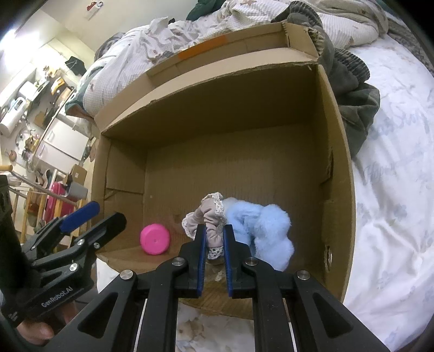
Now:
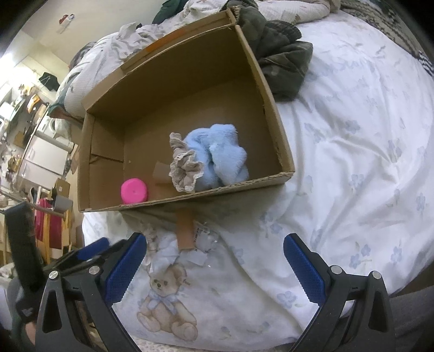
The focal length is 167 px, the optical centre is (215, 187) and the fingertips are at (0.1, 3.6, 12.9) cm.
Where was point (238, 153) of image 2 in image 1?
[286, 252]
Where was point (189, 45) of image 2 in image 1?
[246, 76]
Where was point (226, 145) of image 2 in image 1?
[275, 244]
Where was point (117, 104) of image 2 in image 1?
[138, 130]
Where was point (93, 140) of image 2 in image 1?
[109, 170]
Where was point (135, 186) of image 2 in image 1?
[156, 235]
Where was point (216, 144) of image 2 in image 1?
[265, 242]
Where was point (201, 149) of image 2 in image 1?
[243, 232]
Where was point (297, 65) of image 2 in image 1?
[365, 123]
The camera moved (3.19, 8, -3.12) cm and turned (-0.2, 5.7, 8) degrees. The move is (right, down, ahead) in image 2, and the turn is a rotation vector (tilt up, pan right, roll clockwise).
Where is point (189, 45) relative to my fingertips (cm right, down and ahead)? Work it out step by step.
Same point in image 1: (246, 76)
Lens distortion: too large to triangulate
Depth ≈ 14.4 cm
Right of the camera ≈ -3.2 cm
Down from the camera ≈ -17.2 cm
Offset = (right, down, depth) - fingertips = (-3.2, -17.2, 14.4) - (0.1, 3.6, 12.9) = (-3.3, -20.8, 1.5) cm
Between the fingers? no
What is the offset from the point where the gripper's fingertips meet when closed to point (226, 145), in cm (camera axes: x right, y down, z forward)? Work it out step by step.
Same point in image 1: (275, 244)
Lens distortion: small
Corrected for the turn = (275, 244) rotated by (0.2, -5.7, -8) degrees = (264, 234)
Shift in y = 234 - 145 = 89 px
Pixels from centre = 234 - 187 = 47 px
Depth = (focal length × move down - pixels from centre × move ahead) / shift = (167 × 8 - 47 × (-3.12)) / 89 = (1336 - (-146.64)) / 89 = 1482.64 / 89 = 16.7 cm
Right of the camera = (x - centre x) × depth / focal length = (226 - 215) × 16.7 / 167 = 1.1 cm
Down from the camera = (y - centre y) × depth / focal length = (145 - 187) × 16.7 / 167 = -4.2 cm
Offset = (right, down, depth) - fingertips = (1.1, -4.2, 16.7) - (0.1, 3.6, 12.9) = (1.0, -7.8, 3.8) cm
Between the fingers? no
